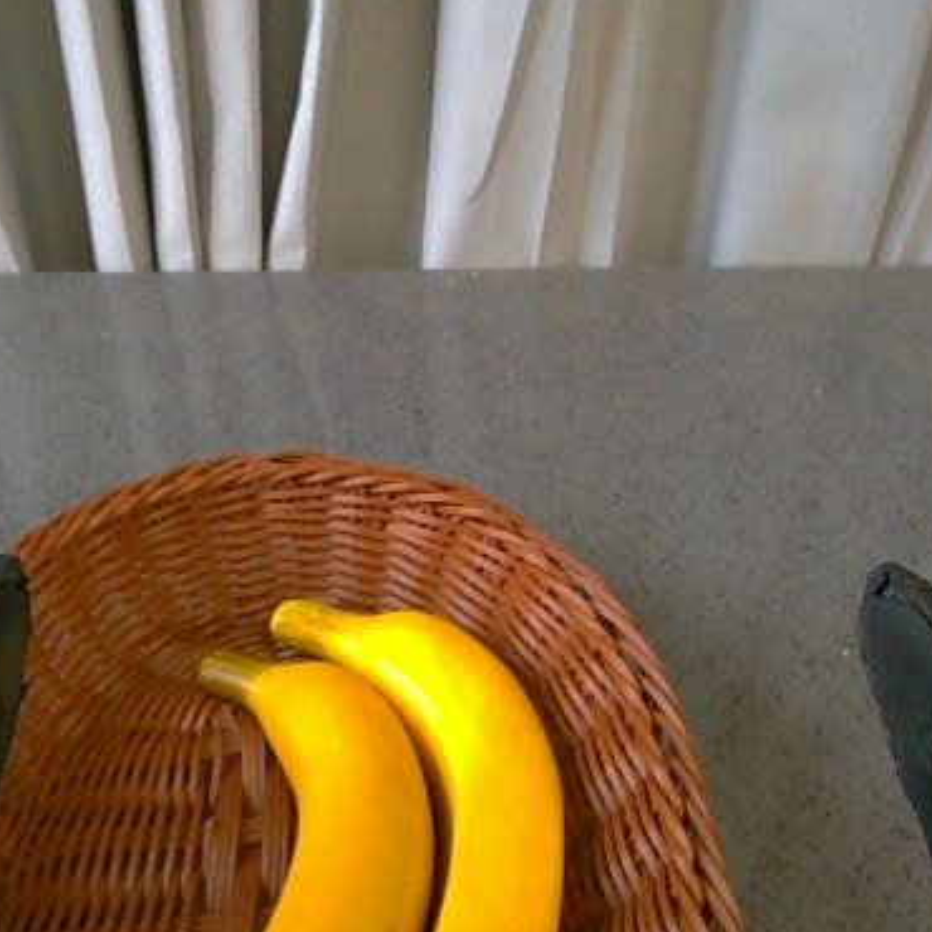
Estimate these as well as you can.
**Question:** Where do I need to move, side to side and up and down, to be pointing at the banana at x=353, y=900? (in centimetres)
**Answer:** 1.0 cm to the left and 16.6 cm down

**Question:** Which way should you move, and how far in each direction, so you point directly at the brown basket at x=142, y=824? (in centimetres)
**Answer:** 7.6 cm to the left and 20.6 cm down

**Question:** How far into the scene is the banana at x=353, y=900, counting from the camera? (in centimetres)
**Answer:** 24.4 cm

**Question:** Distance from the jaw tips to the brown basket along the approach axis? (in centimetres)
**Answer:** 11.8 cm

